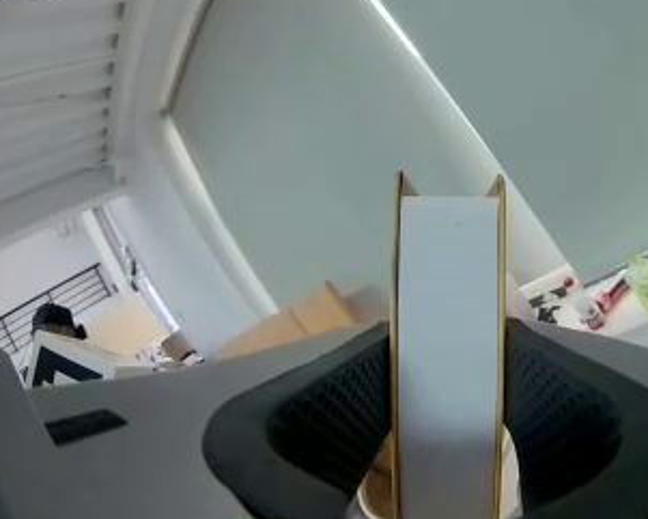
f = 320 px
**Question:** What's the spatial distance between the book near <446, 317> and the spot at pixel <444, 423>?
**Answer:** Approx. 3.6 centimeters.

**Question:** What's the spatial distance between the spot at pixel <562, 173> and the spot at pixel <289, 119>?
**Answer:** Approx. 118.1 centimeters.

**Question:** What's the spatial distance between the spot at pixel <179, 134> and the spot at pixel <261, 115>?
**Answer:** Approx. 94.6 centimeters.

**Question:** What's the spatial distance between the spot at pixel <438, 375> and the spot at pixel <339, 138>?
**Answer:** Approx. 133.6 centimeters.

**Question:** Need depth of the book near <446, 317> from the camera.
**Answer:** Approx. 9.6 centimeters.

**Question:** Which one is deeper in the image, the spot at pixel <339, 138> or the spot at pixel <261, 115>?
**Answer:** The spot at pixel <261, 115>.

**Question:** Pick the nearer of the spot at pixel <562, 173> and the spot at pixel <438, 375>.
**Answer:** The spot at pixel <438, 375>.

